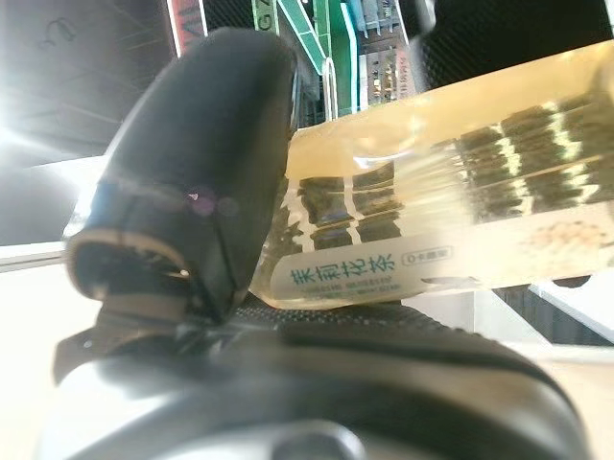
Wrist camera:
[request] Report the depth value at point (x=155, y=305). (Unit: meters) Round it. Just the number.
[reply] 0.06
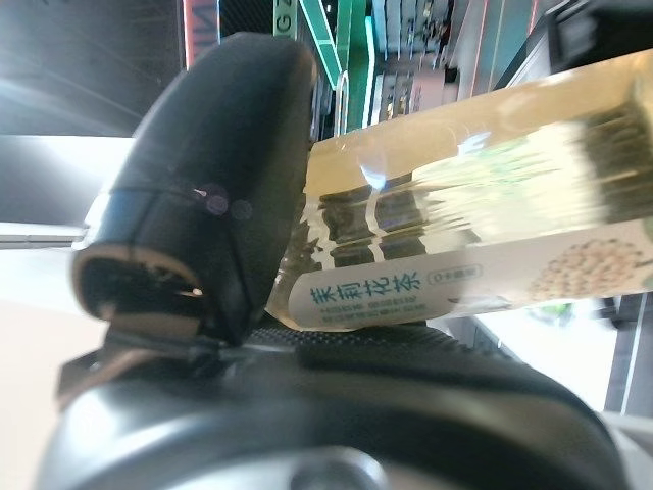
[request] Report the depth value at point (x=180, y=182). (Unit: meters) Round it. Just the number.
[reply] 0.05
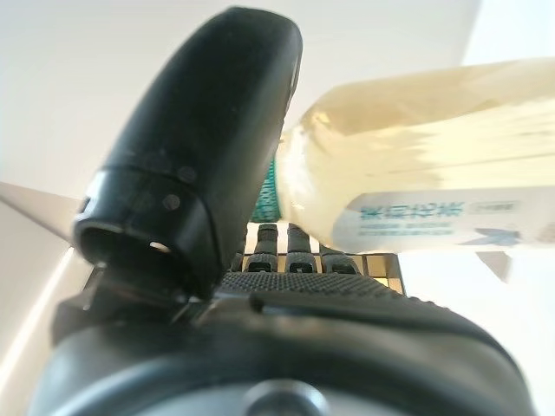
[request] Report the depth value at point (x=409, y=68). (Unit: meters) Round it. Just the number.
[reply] 0.25
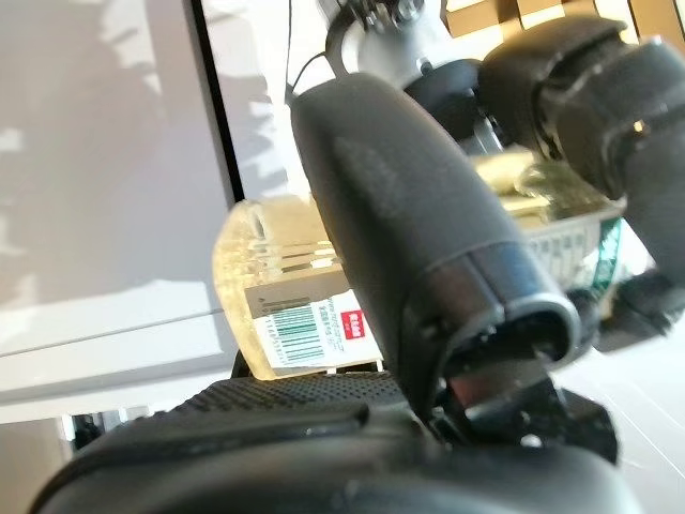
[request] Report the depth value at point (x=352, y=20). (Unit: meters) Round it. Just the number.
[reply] 0.17
